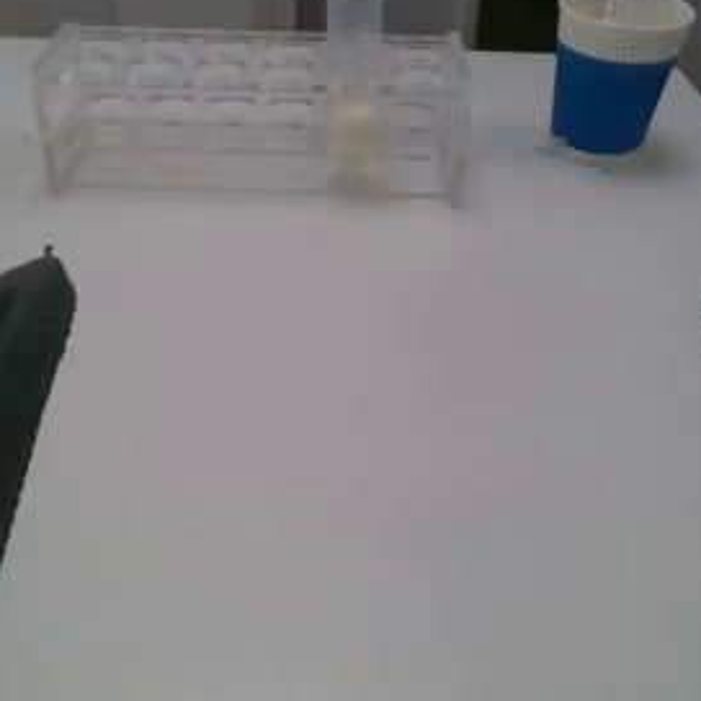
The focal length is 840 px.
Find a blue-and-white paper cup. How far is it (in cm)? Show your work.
Pixel: (617, 52)
Opposite edges: (617, 152), (627, 16)
Apparent size = √((627 − 617)² + (152 − 16)²) = 136 px
Actual size ≈ 8.4 cm
Distance from the camera = focal length × actual size / apparent size = 840 × 8.4 / 136 = 51.9 cm
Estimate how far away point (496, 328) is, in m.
0.40
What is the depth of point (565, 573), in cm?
29.5
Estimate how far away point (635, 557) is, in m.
0.30
